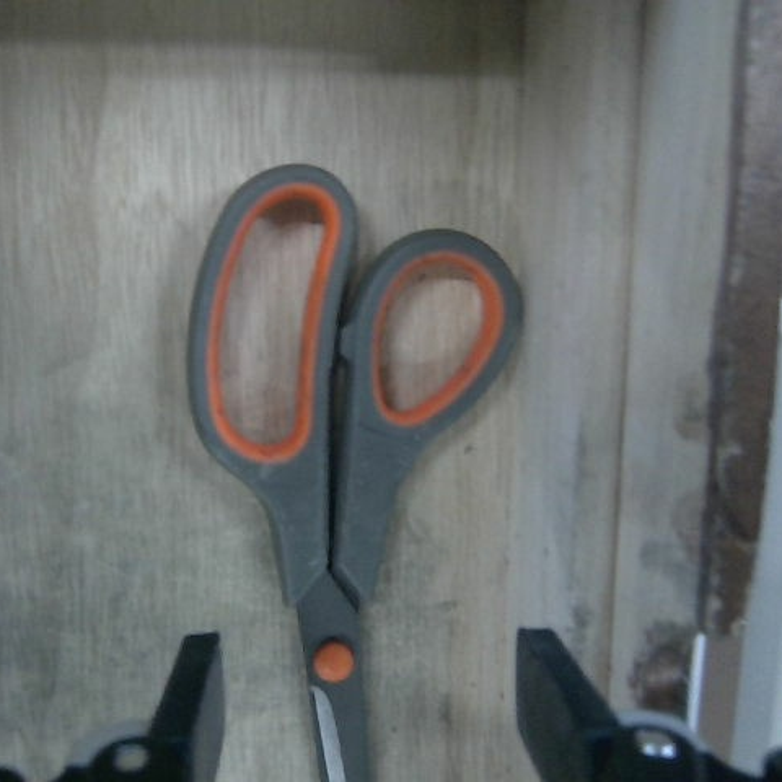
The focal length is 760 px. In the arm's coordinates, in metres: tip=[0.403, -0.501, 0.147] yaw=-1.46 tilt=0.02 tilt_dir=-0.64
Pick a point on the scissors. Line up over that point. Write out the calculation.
Scissors: pixel (325, 492)
Going straight down, the gripper lands at: (358, 612)
Error right in the picture ≈ -0.008 m
Error up in the picture ≈ 0.032 m
Picture right, in the arm's axes = (cos(yaw), sin(yaw)) = (cos(-1.46), sin(-1.46)) = (0.111, -0.994)
Picture up, in the arm's axes = (-sin(yaw), cos(yaw)) = (0.994, 0.111)
Move = error right * picture right + error up * picture up = -0.008 * (0.111, -0.994) + 0.032 * (0.994, 0.111) = (0.031, 0.012) m
New position = tip + move = (0.403, -0.501) + (0.031, 0.012) = (0.434, -0.489) m
Distance to move = sqrt(0.031^2 + 0.012^2) = 0.033 m
Lined up before the move (within 0.02 m)? 0.033 >= 0.02, so no
